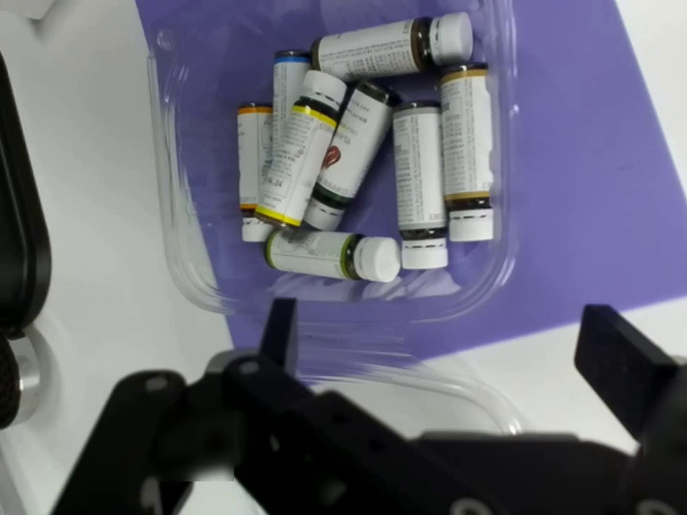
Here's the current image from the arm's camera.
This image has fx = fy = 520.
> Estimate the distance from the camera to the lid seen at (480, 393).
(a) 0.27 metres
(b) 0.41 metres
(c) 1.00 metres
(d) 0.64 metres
a
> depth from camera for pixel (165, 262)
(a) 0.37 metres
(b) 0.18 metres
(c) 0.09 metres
a
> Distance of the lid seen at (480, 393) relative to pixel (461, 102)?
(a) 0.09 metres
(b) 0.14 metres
b
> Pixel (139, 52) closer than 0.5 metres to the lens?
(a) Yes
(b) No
a
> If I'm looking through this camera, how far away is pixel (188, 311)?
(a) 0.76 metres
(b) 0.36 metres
b
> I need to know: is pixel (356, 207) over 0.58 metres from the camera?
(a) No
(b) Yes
a
